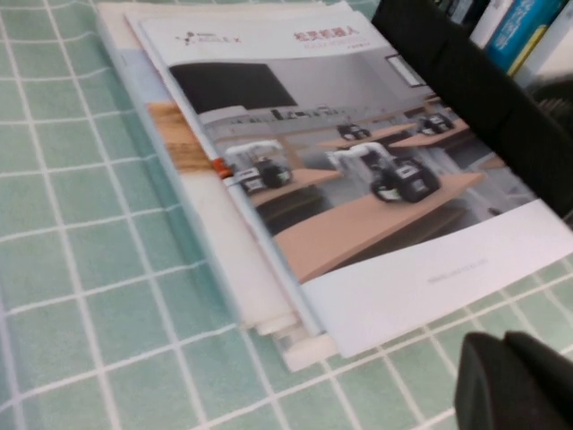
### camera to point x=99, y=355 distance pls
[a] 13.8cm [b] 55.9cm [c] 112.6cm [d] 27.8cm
d

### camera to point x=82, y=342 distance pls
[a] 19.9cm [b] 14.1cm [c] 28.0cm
c

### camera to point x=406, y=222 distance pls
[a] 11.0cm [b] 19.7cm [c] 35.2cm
c

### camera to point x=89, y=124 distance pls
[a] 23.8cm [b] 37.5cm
b

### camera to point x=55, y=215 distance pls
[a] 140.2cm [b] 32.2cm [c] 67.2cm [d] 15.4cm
b

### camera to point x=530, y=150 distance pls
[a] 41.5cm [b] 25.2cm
a

